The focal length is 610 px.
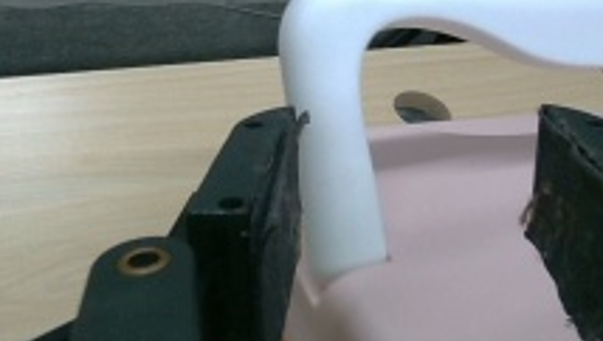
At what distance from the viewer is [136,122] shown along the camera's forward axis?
0.418 meters

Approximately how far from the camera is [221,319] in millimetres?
77

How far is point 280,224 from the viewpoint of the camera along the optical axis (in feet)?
0.282

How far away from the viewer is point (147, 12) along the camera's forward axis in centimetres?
162.1

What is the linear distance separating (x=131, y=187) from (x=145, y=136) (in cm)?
4.4

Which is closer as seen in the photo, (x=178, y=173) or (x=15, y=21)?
(x=178, y=173)

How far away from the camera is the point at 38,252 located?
33.7 centimetres

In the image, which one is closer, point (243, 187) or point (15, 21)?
point (243, 187)

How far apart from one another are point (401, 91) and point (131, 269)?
45.6 cm

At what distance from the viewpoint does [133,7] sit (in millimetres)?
1629

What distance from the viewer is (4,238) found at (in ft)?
1.115

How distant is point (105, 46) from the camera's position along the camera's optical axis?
58.64 inches

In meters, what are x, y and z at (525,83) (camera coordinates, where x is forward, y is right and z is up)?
(0.560, 0.214, 0.083)

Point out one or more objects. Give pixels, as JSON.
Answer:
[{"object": "white handle", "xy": [533, 26]}]

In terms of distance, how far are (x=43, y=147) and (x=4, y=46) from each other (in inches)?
46.39

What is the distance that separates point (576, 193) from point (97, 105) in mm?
381

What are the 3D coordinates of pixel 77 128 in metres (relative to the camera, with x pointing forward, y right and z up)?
(0.403, -0.140, 0.028)
